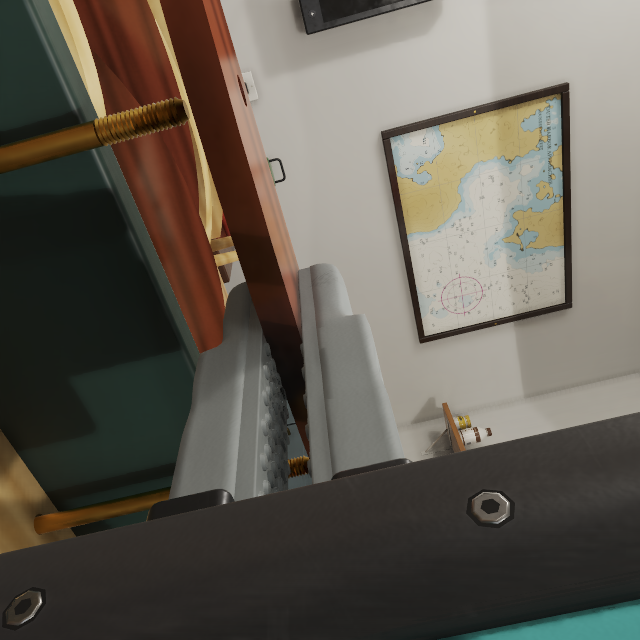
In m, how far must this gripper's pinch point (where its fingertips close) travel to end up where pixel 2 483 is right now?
0.106

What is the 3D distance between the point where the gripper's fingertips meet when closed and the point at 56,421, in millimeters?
87

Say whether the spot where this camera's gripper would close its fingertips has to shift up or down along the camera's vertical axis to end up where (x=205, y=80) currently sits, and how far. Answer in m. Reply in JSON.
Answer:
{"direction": "up", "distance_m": 0.039}

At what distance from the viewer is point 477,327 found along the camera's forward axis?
2259mm

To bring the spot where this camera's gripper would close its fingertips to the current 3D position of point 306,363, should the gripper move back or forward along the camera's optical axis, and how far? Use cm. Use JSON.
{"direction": "back", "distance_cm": 4.2}

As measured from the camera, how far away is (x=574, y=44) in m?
1.769

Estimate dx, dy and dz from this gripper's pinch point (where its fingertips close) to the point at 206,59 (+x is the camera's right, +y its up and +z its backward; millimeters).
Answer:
(-12, 42, 53)

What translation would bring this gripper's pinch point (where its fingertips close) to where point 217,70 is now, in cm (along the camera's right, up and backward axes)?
(-1.0, 3.9, 5.3)

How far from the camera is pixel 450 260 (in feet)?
6.934

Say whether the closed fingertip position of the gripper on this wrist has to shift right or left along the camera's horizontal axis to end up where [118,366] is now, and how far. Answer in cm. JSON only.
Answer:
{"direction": "left", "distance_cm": 5.2}

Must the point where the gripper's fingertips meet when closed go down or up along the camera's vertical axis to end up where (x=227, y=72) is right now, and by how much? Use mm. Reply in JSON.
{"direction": "up", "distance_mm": 42}

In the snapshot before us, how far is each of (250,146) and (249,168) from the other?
0.42 inches

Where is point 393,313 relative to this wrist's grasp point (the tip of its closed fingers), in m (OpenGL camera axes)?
(0.293, 0.021, -2.072)

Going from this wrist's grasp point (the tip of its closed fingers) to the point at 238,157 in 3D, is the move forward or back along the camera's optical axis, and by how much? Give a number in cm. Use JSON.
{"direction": "back", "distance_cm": 4.8}

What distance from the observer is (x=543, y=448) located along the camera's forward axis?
0.205 ft

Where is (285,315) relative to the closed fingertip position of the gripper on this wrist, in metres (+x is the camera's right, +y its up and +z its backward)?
(0.001, -0.003, 0.034)

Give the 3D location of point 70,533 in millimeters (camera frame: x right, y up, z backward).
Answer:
(-88, -75, -202)

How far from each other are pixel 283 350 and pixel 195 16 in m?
0.066

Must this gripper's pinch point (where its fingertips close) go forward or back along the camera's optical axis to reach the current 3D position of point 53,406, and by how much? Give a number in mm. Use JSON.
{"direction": "forward", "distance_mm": 24}

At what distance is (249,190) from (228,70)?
0.023 meters
